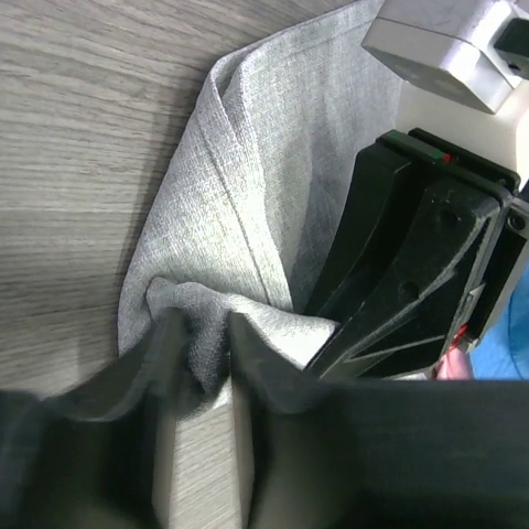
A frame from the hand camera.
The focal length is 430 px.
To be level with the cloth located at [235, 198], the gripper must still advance 4.0 centimeters.
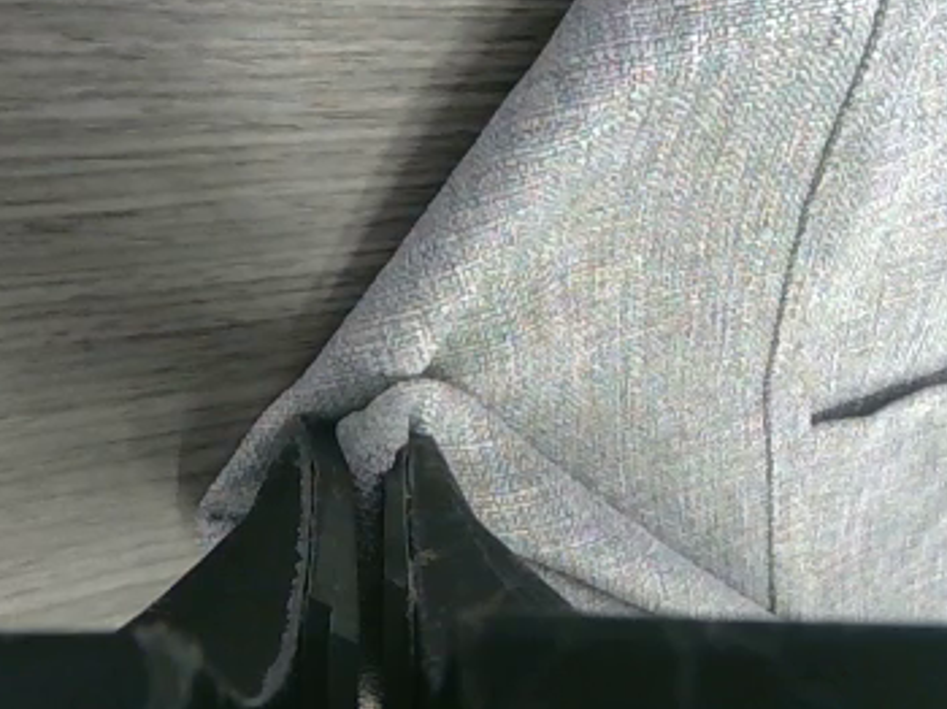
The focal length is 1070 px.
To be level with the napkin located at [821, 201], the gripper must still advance 4.3 centimeters.
